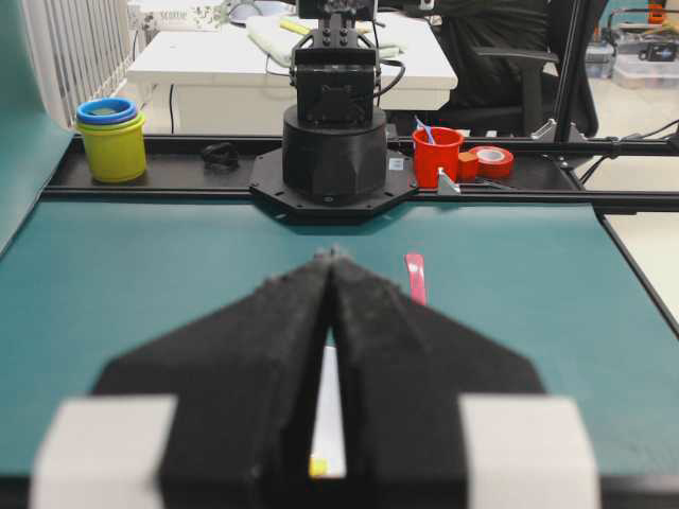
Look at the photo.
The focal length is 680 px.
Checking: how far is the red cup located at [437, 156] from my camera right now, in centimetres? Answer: Depth: 81.9 centimetres.
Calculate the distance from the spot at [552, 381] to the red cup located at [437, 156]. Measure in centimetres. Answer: The distance is about 36.0 centimetres.
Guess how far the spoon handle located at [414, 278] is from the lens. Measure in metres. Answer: 0.604 metres from the camera.
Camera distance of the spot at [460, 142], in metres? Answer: Estimated at 0.841 metres.
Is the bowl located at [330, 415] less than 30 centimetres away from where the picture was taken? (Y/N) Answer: N.
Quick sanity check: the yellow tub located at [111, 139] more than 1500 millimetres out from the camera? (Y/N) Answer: N.
